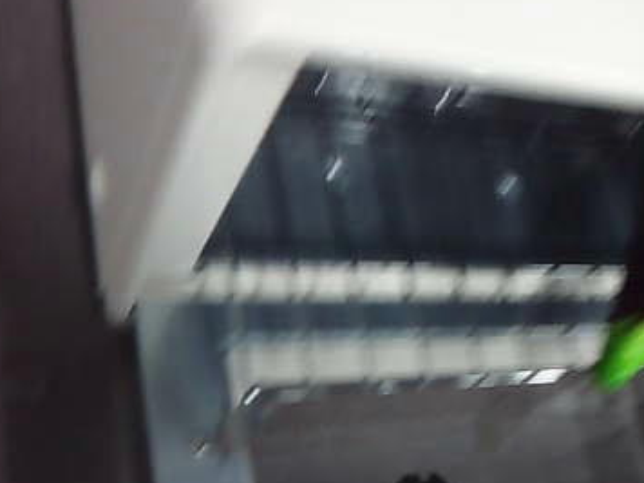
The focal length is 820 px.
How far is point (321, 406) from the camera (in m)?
0.367
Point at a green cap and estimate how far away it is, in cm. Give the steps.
Position in the image: (637, 340)
Edges: (608, 331), (642, 365)
Apparent span = √((642 - 608)² + (365 - 331)²) = 48 px
Actual span ≈ 1.9 cm
Distance = focal length · actual span / apparent span = 820 · 1.9 / 48 = 32.5 cm
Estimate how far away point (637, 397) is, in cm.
44.5
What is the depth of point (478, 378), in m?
0.405
